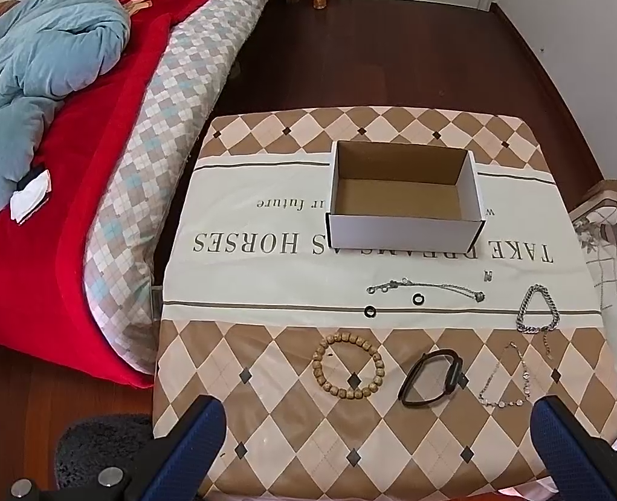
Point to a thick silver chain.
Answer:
(538, 310)

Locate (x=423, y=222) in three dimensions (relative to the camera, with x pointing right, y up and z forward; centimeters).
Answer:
(12.5, 3.2, 39.2)

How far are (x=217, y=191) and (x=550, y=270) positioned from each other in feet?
1.571

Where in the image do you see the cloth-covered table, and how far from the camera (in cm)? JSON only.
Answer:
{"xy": [265, 459], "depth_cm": 34.1}

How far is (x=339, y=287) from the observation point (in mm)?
434

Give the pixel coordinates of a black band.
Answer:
(430, 379)

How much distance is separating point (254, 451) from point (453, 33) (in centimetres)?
201.1

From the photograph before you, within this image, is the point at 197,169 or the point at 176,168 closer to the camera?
the point at 197,169

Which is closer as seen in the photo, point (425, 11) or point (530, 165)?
point (530, 165)

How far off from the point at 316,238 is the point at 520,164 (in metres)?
0.351

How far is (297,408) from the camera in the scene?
0.367m

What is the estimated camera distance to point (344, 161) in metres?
0.490

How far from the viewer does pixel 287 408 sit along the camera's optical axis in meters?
0.367

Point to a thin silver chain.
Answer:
(506, 385)

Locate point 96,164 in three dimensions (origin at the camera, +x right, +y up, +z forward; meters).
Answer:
(-0.355, 0.148, 0.531)

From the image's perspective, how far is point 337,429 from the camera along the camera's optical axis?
35.1 cm

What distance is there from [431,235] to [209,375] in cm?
30.2

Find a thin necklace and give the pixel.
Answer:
(435, 285)

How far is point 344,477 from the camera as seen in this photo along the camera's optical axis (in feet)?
1.063

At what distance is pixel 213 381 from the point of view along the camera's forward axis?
38.9 cm

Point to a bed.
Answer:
[40,133]

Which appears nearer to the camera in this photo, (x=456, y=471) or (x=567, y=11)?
(x=456, y=471)

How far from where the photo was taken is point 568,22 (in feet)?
3.344
